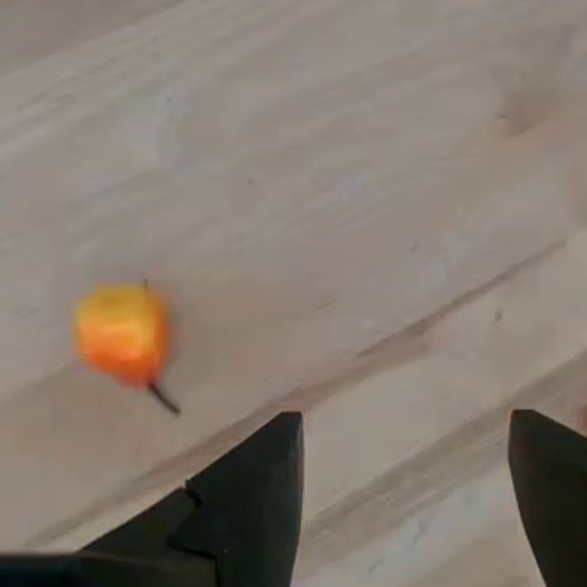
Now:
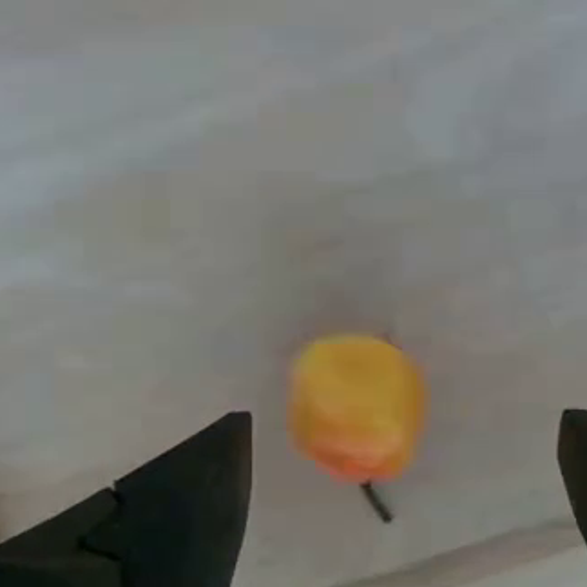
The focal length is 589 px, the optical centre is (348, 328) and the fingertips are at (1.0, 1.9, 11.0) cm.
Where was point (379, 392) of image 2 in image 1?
[131, 313]
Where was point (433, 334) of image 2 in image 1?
[180, 279]
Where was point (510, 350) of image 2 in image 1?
[232, 281]
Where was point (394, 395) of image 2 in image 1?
[140, 313]
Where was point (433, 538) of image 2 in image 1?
[212, 419]
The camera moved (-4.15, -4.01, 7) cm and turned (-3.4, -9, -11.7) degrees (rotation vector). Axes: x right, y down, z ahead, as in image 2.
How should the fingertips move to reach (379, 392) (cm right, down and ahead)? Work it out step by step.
In image 1: (131, 313)
Lens distortion: small
Without the rotation = (131, 313) rotated by (3.4, 9, 11.7) degrees = (240, 247)
Shift in y = 247 - 392 = -145 px
Pixels from centre = 247 - 328 = -81 px
Depth = (focal length * move down - pixels from centre * move ahead) / shift = (589 * (-4.01) - (-81) * 7) / (-145) = (-2361.89 - (-567)) / (-145) = -1794.89 / (-145) = 12.4 cm
Right of the camera = (x - centre x) * depth / focal length = (379 - 348) * 12.4 / 589 = 0.7 cm
Down from the camera = (y - centre y) * depth / focal length = (392 - 328) * 12.4 / 589 = 1.3 cm
From the fingertips = (right, down, depth) - fingertips = (0.7, 1.3, 12.4) - (1.0, 1.9, 11.0) = (-0.3, -0.6, 1.4) cm
Between the fingers? maybe
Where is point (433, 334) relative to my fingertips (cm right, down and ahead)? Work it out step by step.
In image 1: (180, 279)
Lens distortion: small
Without the rotation = (180, 279) rotated by (3.4, 9, 11.7) degrees = (291, 223)
Shift in x = 291 - 433 = -142 px
Pixels from centre = 291 - 348 = -57 px
Depth = (focal length * move right - pixels from centre * move ahead) / shift = (589 * (-4.15) - (-57) * 7) / (-142) = (-2444.35 - (-399)) / (-142) = -2045.35 / (-142) = 14.4 cm
Right of the camera = (x - centre x) * depth / focal length = (433 - 348) * 14.4 / 589 = 2.1 cm
Down from the camera = (y - centre y) * depth / focal length = (334 - 328) * 14.4 / 589 = 0.1 cm
From the fingertips = (right, down, depth) - fingertips = (2.1, 0.1, 14.4) - (1.0, 1.9, 11.0) = (1.1, -1.8, 3.4) cm
Between the fingers? no
